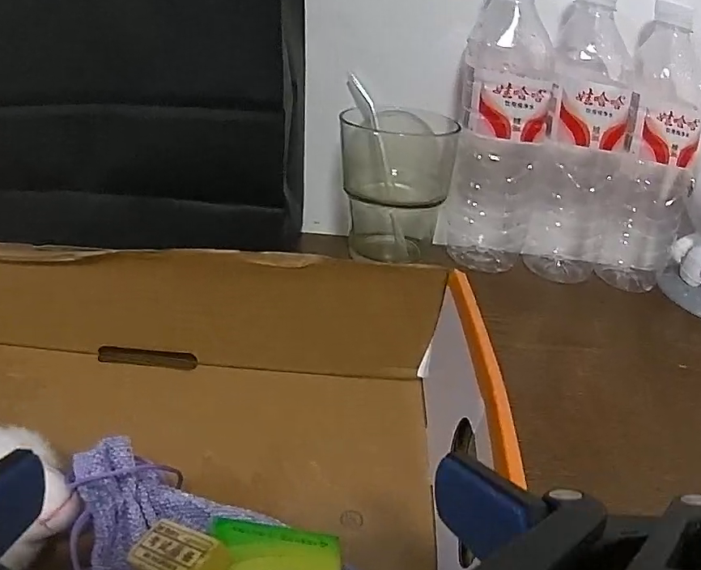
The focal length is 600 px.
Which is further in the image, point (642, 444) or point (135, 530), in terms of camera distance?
point (642, 444)

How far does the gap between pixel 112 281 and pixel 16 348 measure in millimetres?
87

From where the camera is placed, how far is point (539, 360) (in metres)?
0.36

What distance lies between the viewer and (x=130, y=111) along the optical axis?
0.35 m

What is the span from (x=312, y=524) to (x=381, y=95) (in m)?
0.33

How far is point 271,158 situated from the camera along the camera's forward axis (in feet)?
1.16

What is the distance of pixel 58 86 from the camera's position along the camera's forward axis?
342 millimetres

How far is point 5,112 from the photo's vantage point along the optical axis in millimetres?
350

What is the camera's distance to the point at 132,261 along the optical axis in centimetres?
29.4

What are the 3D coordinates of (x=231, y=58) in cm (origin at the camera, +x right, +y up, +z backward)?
(-6.5, 13.1, -32.7)

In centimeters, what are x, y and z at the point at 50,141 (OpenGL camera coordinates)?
(-19.7, 9.9, -36.0)

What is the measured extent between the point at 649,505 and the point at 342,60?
1.193ft

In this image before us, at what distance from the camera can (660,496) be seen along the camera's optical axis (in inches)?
10.52

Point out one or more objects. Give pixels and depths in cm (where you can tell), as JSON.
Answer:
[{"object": "purple knitted pouch", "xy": [120, 492], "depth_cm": 19.5}, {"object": "glass", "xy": [392, 183]}, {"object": "tan block", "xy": [177, 557], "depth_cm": 17.3}]

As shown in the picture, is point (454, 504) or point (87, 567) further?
point (87, 567)

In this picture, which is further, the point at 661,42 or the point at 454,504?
the point at 661,42

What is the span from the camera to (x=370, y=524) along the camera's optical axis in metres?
0.24

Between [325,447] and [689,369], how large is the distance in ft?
0.86
